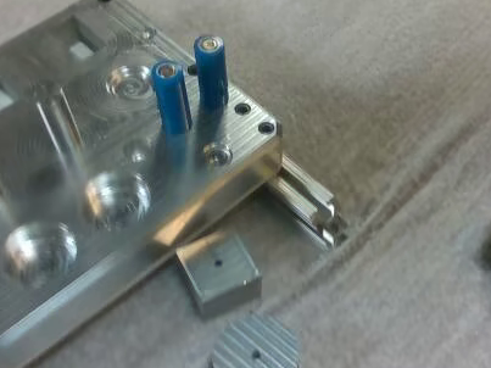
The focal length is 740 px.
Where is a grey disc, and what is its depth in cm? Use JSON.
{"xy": [255, 361], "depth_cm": 41.8}
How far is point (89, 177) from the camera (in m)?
0.444
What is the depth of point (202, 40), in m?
0.443
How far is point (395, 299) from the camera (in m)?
0.473
